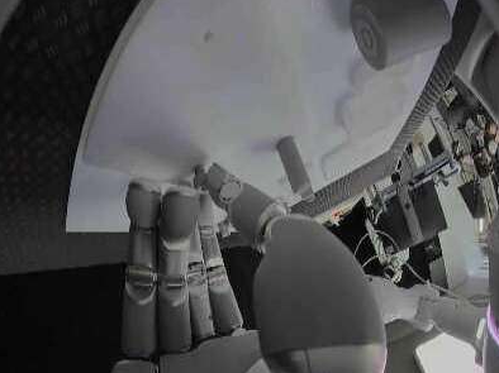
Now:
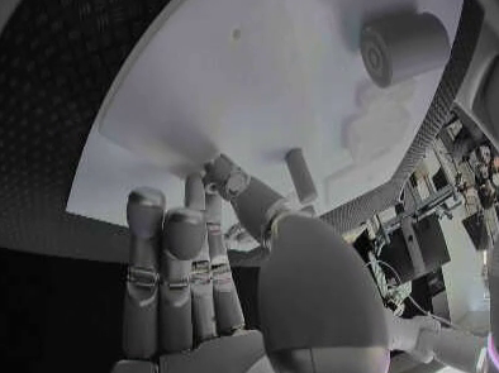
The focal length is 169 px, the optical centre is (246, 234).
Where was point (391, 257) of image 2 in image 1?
[389, 224]
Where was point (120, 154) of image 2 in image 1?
[109, 171]
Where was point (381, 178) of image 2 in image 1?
[378, 151]
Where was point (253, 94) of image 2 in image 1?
[238, 91]
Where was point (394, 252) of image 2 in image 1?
[391, 220]
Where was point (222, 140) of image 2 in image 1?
[210, 142]
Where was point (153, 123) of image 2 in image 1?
[137, 139]
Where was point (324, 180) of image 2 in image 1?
[319, 158]
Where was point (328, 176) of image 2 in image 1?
[323, 155]
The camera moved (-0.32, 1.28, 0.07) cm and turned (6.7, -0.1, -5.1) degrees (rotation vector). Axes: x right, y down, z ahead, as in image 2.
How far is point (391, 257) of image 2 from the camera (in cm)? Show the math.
Match in image 1: (389, 224)
Lens distortion: too large to triangulate
Depth by eye ~ 97.6 cm
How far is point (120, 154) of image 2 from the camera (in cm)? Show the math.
Match in image 1: (109, 171)
Lens distortion: too large to triangulate
Depth by eye ~ 9.7 cm
